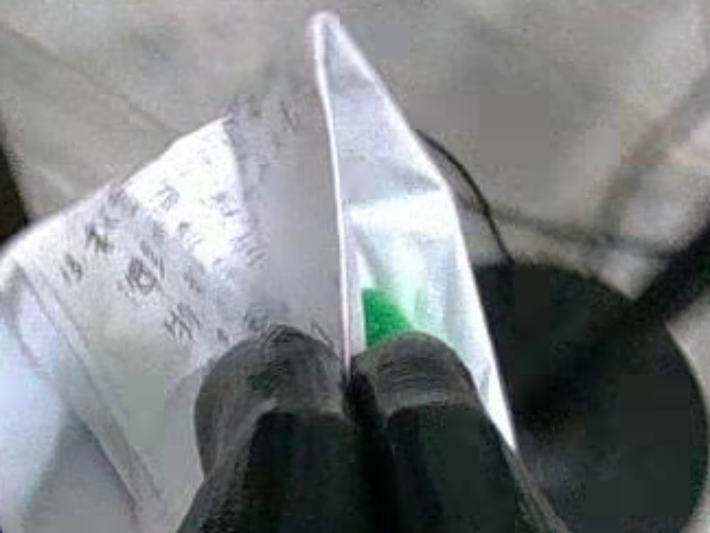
Comparing the point at (312, 433) and the point at (7, 33), the more distant object is the point at (7, 33).
In camera coordinates, the point at (128, 382) has a depth of 5.5 inches.
Of the two, the point at (117, 305) and the point at (456, 503), the one nearest the camera is the point at (456, 503).
The estimated distance from the point at (312, 433) to the point at (441, 529) is 0.5 inches.
